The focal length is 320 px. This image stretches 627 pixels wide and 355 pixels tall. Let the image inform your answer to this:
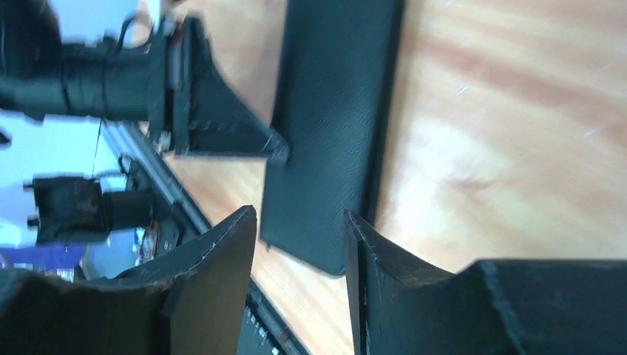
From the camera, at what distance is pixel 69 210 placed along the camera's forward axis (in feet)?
1.264

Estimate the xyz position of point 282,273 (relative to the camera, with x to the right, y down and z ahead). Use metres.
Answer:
(-0.027, 0.095, 0.307)

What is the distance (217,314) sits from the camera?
9.2cm

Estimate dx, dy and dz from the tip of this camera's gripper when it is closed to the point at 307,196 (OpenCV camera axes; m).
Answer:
(0.003, -0.001, 0.109)

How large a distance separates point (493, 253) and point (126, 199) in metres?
0.458

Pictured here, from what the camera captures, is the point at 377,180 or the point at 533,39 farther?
the point at 377,180

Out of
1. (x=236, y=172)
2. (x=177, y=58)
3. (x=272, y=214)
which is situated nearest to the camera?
(x=177, y=58)

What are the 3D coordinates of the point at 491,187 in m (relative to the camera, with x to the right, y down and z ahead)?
(0.107, 0.007, 0.186)

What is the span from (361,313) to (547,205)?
136 mm

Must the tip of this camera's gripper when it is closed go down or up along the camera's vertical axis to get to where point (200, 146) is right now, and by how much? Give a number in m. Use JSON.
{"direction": "up", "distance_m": 0.040}

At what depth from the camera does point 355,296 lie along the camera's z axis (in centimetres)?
10.6

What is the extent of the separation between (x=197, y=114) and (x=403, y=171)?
0.509 feet

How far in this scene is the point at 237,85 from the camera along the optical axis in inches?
13.72

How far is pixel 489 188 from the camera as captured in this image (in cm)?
18.6

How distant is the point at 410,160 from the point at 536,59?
0.292 feet

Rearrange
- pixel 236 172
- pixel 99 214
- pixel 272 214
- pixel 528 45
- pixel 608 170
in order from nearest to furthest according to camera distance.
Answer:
1. pixel 608 170
2. pixel 528 45
3. pixel 272 214
4. pixel 236 172
5. pixel 99 214

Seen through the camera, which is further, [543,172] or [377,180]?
[377,180]

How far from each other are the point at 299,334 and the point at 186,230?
0.224 m

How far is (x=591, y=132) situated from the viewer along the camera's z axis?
0.511 feet

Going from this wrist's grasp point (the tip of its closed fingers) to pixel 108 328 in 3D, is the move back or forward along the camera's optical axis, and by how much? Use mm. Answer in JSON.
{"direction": "back", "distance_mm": 101}

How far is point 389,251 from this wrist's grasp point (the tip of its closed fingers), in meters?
0.065

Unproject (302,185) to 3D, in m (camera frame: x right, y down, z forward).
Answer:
(-0.006, 0.008, 0.261)

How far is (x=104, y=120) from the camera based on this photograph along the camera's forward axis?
0.233m

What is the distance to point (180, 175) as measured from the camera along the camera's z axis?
0.441 m

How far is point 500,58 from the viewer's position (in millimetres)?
181

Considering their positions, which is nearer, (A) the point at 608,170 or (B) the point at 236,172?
(A) the point at 608,170

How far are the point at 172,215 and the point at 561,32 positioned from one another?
45.1 cm
